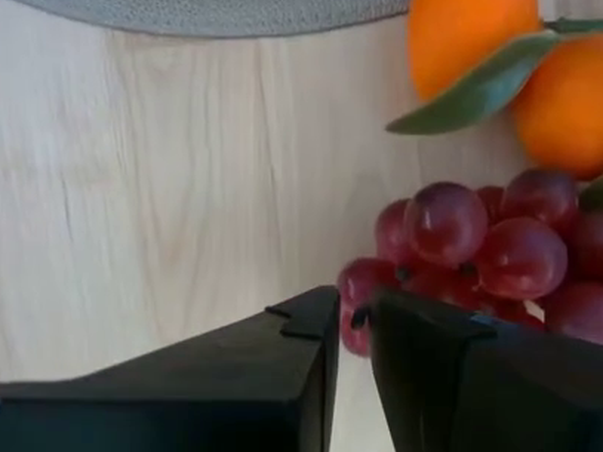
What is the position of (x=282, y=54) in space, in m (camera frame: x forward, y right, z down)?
(0.150, -0.006, -0.054)

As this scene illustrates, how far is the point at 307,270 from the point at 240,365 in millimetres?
105

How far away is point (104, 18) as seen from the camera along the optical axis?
0.482 feet

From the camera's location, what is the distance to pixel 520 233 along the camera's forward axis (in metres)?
0.105

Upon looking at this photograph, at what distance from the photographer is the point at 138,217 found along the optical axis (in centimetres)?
15.3

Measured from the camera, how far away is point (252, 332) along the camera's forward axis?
0.212 ft

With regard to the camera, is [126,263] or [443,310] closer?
[443,310]

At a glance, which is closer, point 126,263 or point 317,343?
point 317,343

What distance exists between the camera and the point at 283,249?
154 mm

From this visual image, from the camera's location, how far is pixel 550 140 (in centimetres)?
12.9

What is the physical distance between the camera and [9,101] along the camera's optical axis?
149mm

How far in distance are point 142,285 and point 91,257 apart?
19 mm

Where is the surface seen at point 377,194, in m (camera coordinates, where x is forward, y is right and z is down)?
(0.154, 0.024, -0.010)

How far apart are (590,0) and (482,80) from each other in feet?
0.249

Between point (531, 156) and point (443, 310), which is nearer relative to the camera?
point (443, 310)

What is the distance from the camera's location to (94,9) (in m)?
0.147

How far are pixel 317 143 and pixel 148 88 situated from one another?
55mm

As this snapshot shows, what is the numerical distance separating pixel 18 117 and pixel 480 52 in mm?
136

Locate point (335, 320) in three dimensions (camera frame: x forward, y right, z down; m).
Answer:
(0.086, 0.006, 0.017)

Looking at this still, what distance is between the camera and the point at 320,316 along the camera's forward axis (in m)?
0.082

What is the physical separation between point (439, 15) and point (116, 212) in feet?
0.359
